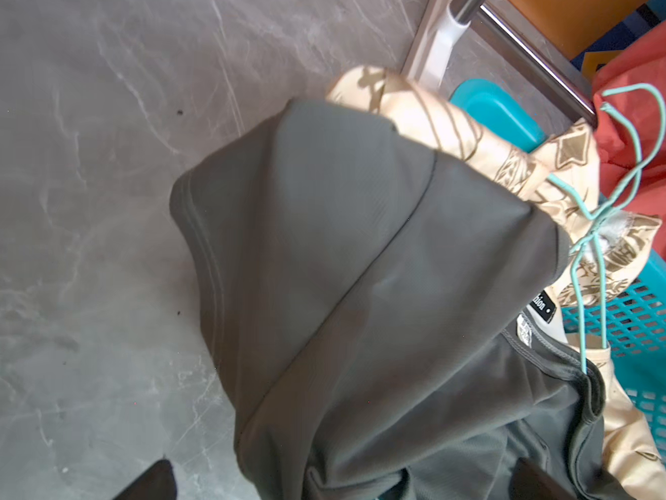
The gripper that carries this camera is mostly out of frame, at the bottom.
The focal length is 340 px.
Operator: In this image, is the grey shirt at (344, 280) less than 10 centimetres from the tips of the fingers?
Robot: yes
